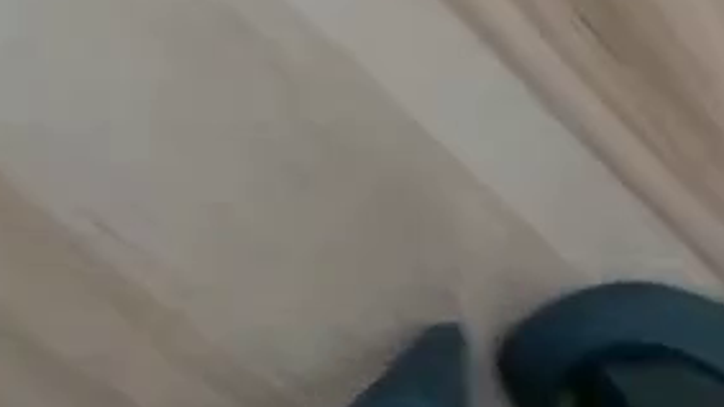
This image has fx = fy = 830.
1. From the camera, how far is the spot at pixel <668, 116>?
Somewhere near 10.0 centimeters.
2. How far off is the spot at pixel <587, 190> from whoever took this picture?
Maybe 10.3 centimeters.
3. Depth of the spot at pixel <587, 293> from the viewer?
Approximately 10.8 centimeters.
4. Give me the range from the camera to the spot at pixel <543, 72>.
I'd estimate 9.8 centimeters.
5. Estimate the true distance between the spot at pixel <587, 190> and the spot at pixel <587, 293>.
They're about 1.4 centimeters apart.
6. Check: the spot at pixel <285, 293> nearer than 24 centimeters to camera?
Yes
